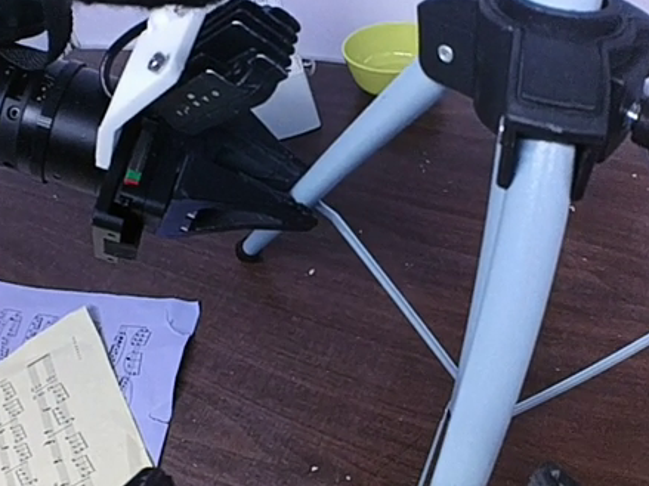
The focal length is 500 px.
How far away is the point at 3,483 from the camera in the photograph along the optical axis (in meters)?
0.289

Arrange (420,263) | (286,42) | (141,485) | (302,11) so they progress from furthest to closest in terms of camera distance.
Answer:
(302,11)
(420,263)
(286,42)
(141,485)

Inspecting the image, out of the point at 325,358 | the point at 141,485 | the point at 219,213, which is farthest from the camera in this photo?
the point at 325,358

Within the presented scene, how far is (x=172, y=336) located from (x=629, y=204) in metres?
0.394

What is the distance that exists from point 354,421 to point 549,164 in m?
0.256

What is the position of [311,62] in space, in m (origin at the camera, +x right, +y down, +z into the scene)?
(-0.017, -0.219, 0.584)

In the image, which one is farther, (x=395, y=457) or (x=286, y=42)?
(x=395, y=457)

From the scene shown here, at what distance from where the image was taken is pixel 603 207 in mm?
386

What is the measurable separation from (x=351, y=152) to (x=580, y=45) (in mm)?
116

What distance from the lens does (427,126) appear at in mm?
480

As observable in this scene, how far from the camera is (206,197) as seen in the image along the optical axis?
0.206 metres

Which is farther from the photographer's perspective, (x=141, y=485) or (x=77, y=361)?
(x=77, y=361)

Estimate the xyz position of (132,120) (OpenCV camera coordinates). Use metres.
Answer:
(-0.077, -0.048, 0.186)

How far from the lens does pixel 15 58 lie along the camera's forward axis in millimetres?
179

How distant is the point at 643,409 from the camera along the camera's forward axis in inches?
10.74

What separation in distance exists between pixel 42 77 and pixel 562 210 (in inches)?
7.99

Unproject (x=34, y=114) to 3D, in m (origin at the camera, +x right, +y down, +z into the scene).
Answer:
(-0.123, -0.053, 0.183)

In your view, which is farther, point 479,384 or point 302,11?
point 302,11

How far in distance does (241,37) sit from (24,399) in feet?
1.129

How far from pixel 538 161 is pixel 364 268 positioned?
0.975ft

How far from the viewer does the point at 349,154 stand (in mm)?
190

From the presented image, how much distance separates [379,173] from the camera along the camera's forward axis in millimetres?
443

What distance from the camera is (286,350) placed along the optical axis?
13.52 inches
